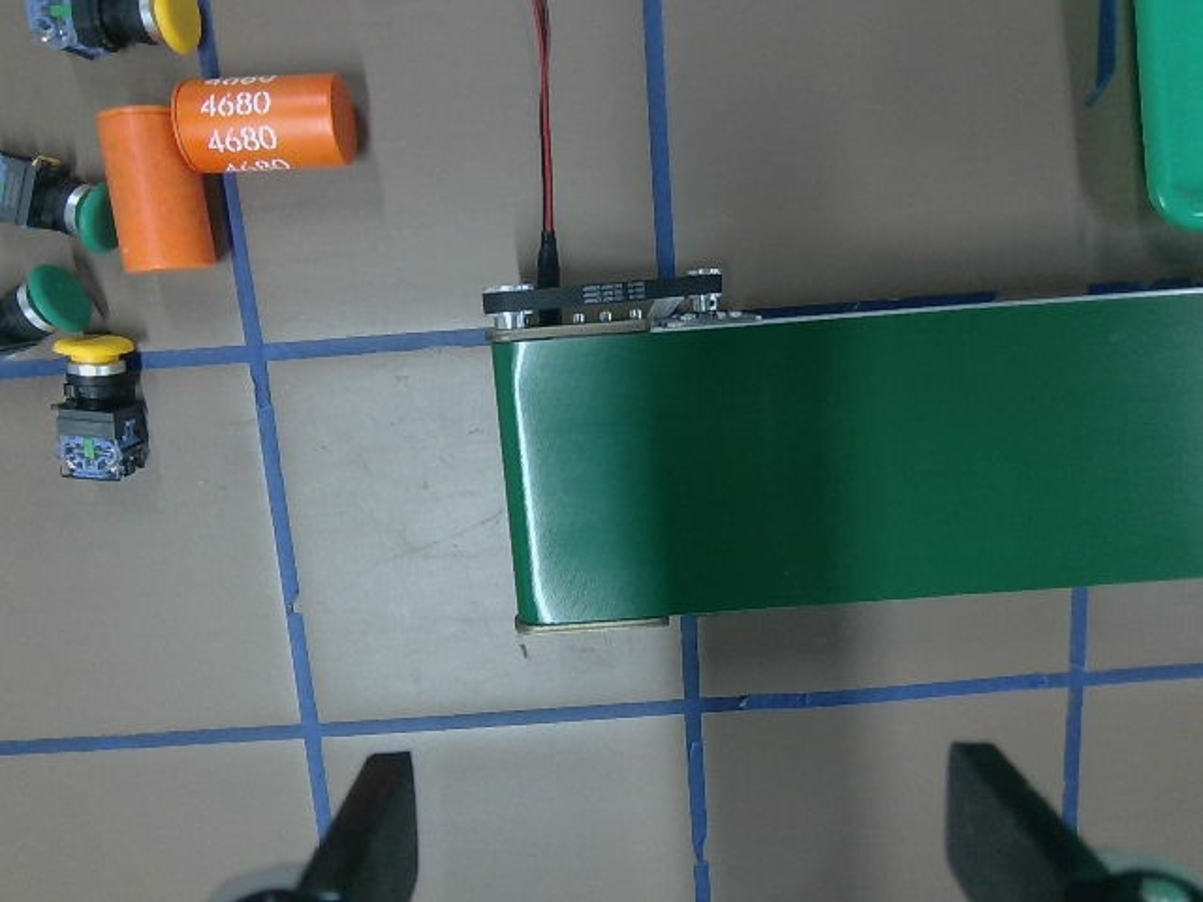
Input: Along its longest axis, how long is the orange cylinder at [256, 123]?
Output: Roughly 9.0 cm.
